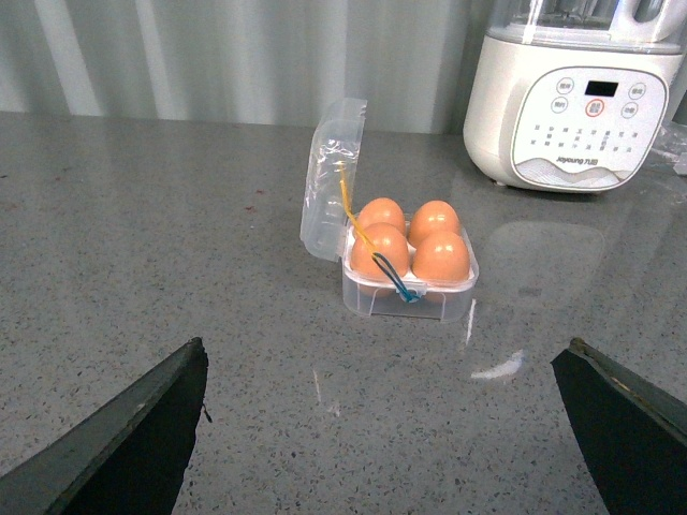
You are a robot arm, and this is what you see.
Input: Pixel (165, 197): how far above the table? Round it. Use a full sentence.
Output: Pixel (165, 197) is 0.00 m above the table.
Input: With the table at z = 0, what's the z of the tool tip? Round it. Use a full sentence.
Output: The tool tip's height over the table is 0.13 m.
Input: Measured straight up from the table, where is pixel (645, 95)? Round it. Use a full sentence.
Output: Pixel (645, 95) is 0.13 m above the table.
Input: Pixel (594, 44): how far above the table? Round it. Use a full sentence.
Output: Measured up from the table, pixel (594, 44) is at 0.17 m.
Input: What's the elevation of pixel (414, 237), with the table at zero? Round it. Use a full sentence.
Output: Pixel (414, 237) is 0.04 m above the table.
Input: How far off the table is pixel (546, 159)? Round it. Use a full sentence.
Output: Measured up from the table, pixel (546, 159) is at 0.05 m.
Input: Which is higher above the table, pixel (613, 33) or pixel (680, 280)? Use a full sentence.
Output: Of pixel (613, 33) and pixel (680, 280), pixel (613, 33) is higher.
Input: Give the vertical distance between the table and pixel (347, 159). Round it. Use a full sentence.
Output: Pixel (347, 159) is 0.12 m above the table.
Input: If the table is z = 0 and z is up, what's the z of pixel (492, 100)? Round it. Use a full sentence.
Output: Measured up from the table, pixel (492, 100) is at 0.10 m.
